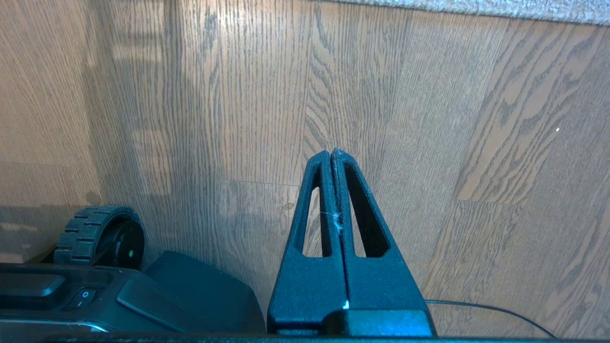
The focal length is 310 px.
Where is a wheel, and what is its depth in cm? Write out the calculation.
Pixel: (100, 241)
Endpoints: (62, 233), (143, 238)
Size in pixels = sqrt((143 - 62)^2 + (238 - 233)^2) = 81 px
Real size: about 11.6 cm
Distance from the camera = focal length * real size / size in pixels = 310 * 11.6 / 81 = 44.4 cm
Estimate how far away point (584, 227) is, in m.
0.521
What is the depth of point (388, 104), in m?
0.438
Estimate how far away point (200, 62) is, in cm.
42.5
